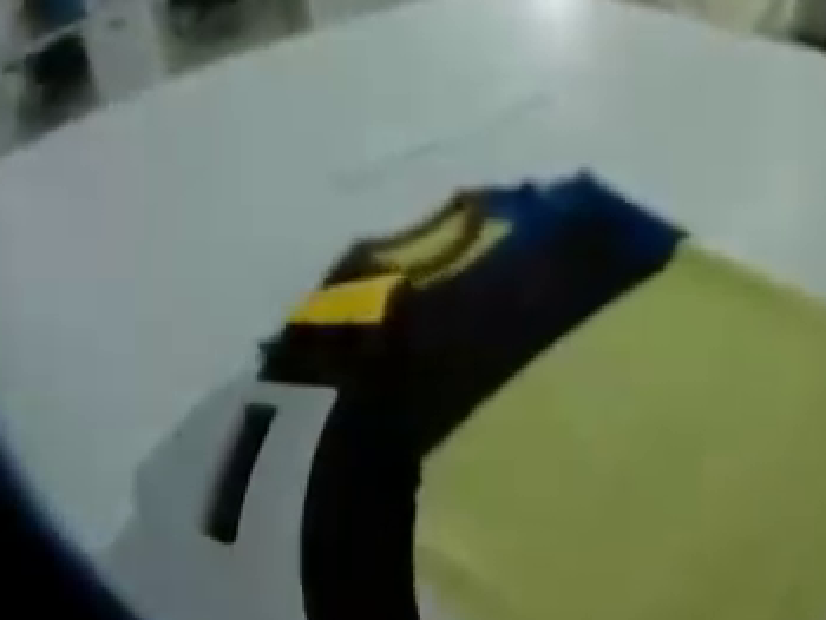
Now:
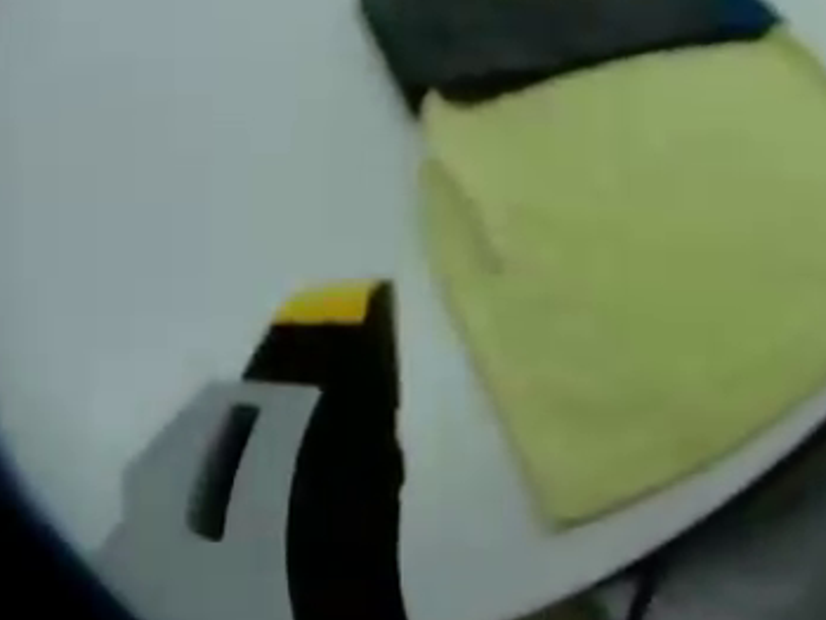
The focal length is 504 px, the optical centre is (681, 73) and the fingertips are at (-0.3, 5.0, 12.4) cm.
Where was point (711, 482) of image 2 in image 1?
out of view
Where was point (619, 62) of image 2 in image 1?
[535, 360]
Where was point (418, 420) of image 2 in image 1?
out of view
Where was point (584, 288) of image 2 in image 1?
[584, 612]
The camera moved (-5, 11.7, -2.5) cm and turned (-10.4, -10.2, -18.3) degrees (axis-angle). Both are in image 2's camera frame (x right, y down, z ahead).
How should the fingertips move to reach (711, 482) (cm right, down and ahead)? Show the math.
In image 1: out of view, so can't triangulate
Depth ≈ 16.0 cm
Right of the camera ≈ 1.3 cm
Down from the camera ≈ 17.2 cm
Offset = (right, down, depth) - fingertips = (1.3, 17.2, 16.0) - (-0.3, 5.0, 12.4) = (1.6, 12.2, 3.6) cm
Would closing now pinch that exact spot? no
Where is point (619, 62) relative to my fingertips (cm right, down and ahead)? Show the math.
In image 1: (535, 360)
Lens distortion: too large to triangulate
Depth ≈ 37.3 cm
Right of the camera = (x - centre x) × depth / focal length = (619 - 681) × 37.3 / 504 = -4.6 cm
Down from the camera = (y - centre y) × depth / focal length = (62 - 73) × 37.3 / 504 = -0.8 cm
Offset = (right, down, depth) - fingertips = (-4.6, -0.8, 37.3) - (-0.3, 5.0, 12.4) = (-4.3, -5.8, 24.9) cm
Would closing now pinch that exact spot? no
